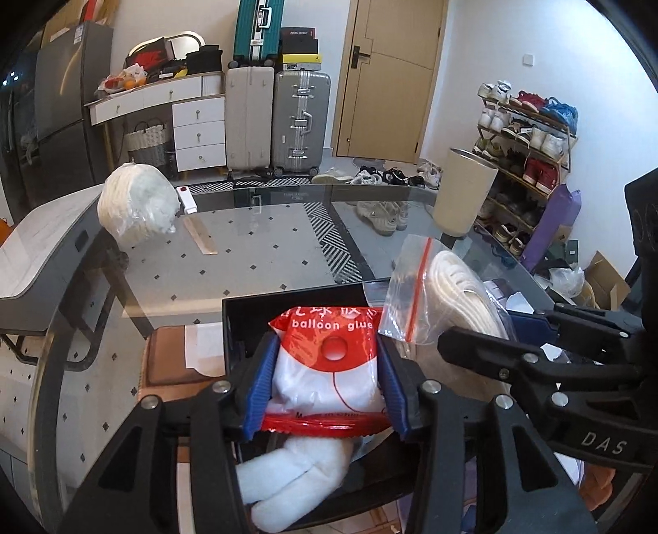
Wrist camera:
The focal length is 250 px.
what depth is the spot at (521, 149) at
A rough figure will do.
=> Approx. 42 inches.
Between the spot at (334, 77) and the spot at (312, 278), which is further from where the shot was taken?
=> The spot at (334, 77).
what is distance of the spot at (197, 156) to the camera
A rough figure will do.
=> Approx. 53 inches.
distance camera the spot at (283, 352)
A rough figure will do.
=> Approx. 4 inches.
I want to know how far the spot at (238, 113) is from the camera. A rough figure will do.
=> Approx. 49 inches.
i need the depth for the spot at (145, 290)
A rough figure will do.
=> Approx. 9 inches.
